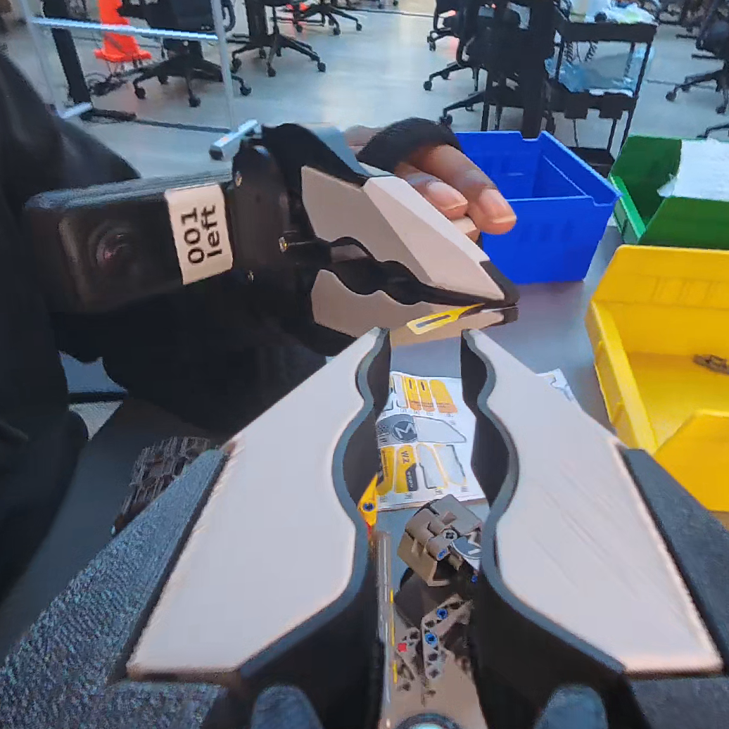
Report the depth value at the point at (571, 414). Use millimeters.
Around 99 millimeters.
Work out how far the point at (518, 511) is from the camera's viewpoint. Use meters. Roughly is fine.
Around 0.08 meters.
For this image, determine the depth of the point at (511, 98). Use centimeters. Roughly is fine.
Around 314 centimeters.
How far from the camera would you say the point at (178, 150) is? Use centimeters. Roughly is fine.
Around 301 centimeters.
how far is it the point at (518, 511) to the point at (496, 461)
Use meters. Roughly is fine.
Around 0.02 meters.
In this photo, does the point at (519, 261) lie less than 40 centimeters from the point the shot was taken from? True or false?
False.
